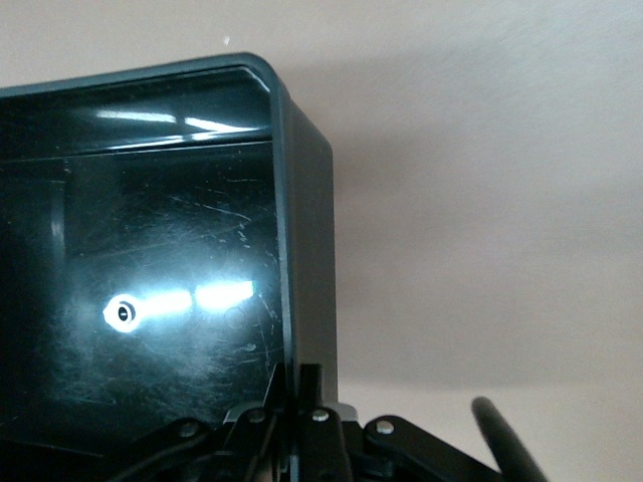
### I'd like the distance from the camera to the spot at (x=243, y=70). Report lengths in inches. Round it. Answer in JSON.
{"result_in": 5}

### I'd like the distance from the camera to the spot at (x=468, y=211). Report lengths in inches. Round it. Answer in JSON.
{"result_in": 11}

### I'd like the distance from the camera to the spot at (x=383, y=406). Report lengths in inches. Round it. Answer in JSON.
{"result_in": 13}

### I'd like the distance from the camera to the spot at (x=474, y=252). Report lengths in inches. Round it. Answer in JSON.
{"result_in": 11}

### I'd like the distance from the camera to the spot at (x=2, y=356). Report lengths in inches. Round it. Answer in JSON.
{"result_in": 12}

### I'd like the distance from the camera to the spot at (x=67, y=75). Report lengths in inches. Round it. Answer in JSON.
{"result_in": 12}

